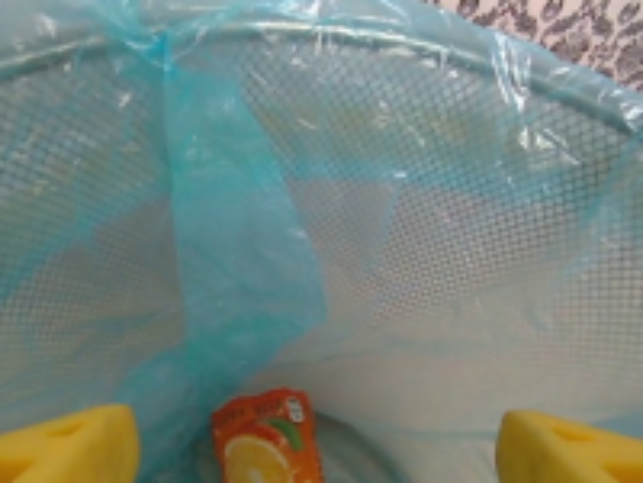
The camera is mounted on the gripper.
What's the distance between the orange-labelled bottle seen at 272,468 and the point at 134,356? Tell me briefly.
Close to 4.7 inches.
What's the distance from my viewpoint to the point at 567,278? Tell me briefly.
I'd estimate 6.6 inches.
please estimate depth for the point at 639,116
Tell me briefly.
The camera is 5.6 inches from the point at 639,116.
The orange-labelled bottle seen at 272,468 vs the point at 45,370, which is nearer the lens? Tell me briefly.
Looks like the point at 45,370.
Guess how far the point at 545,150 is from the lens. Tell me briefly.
Around 6.1 inches.
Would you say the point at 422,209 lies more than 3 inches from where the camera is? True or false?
True
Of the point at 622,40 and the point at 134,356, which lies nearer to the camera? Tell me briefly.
Closer: the point at 134,356
